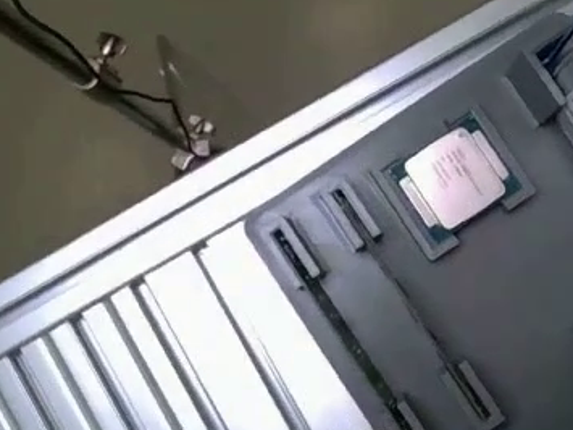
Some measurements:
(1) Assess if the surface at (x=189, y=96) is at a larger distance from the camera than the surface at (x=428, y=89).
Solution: Yes
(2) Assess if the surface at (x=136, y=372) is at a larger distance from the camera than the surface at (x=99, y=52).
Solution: No
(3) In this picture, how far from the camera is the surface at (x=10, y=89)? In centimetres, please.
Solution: 131 centimeters
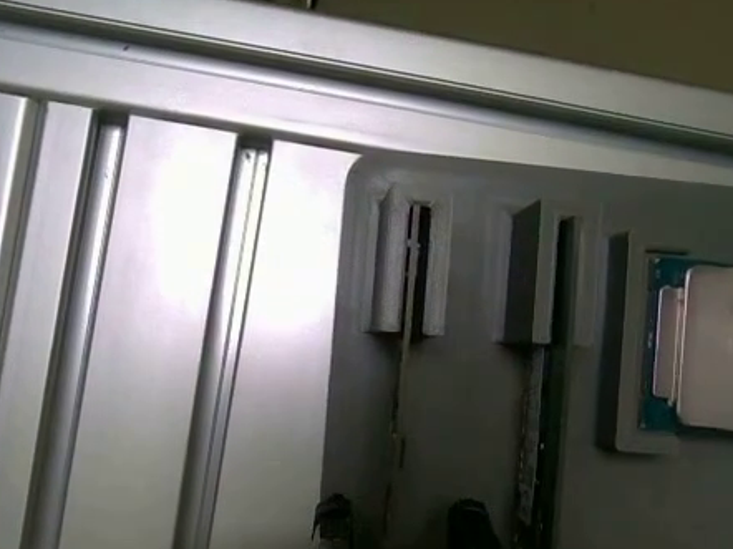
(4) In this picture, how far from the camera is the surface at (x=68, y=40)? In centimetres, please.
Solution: 18 centimeters
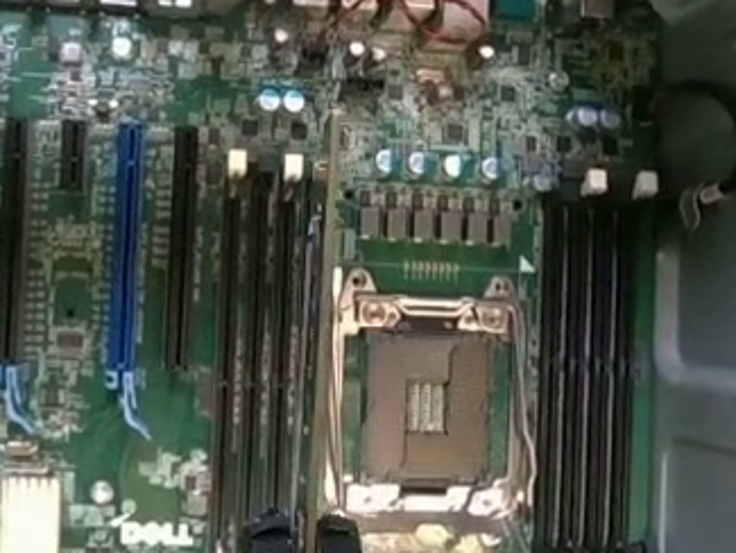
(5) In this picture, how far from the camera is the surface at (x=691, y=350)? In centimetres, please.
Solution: 35 centimeters
